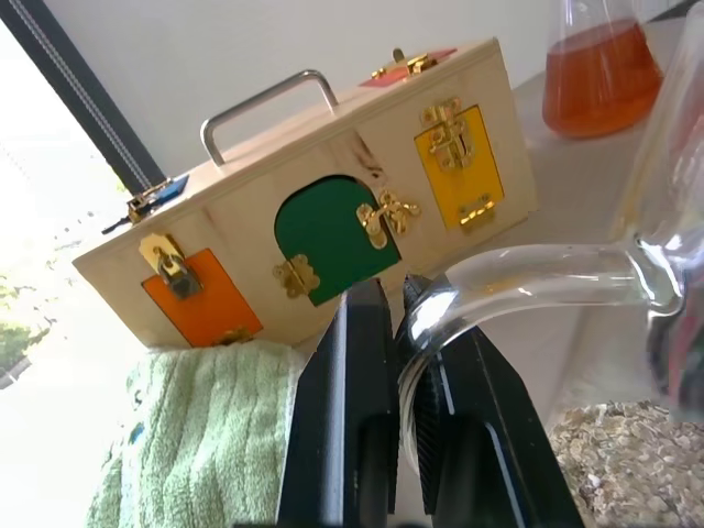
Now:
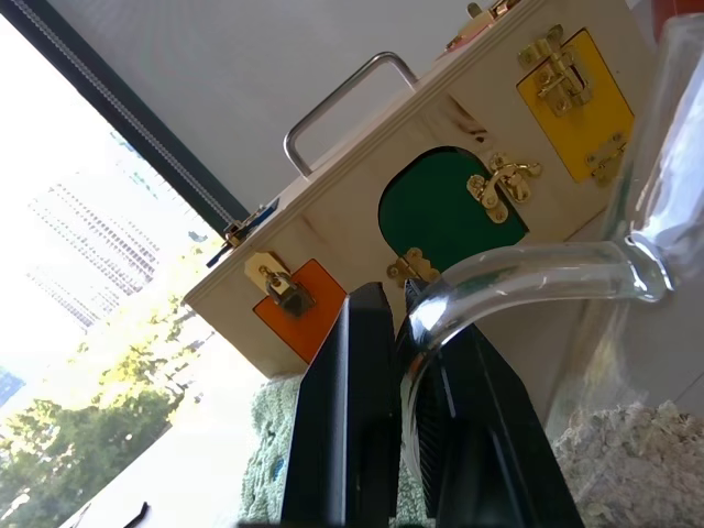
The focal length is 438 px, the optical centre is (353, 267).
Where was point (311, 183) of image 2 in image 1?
[219, 179]
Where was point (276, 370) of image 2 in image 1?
[154, 341]
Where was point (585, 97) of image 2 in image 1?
[465, 163]
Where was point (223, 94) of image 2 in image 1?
[151, 40]
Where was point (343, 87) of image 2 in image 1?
[266, 97]
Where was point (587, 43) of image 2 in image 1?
[477, 118]
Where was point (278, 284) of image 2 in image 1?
[170, 266]
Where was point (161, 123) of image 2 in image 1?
[74, 52]
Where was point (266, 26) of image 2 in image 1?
out of view
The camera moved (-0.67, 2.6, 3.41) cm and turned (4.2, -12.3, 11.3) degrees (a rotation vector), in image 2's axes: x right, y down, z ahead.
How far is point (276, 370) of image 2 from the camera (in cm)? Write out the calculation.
In image 1: (154, 341)
Lens distortion: small
Corrected for the turn = (154, 341) rotated by (-4.2, 12.3, -11.3) degrees = (276, 395)
Shift in y = 395 - 370 = 25 px
Pixels from centre = 395 - 267 = 128 px
Depth = (focal length × move down - pixels from centre × move ahead) / shift = (438 × 2.6 - 128 × 3.41) / 25 = (1138.8 - 436.48) / 25 = 702.32 / 25 = 28.1 cm
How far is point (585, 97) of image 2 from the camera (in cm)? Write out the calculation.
In image 1: (465, 163)
Lens distortion: small
Corrected for the turn = (465, 163) rotated by (-4.2, 12.3, -11.3) degrees = (547, 159)
Shift in y = 159 - 97 = 62 px
Pixels from centre = 159 - 267 = -108 px
Depth = (focal length × move down - pixels from centre × move ahead) / shift = (438 × 2.6 - (-108) × 3.41) / 62 = (1138.8 - (-368.28)) / 62 = 1507.08 / 62 = 24.3 cm
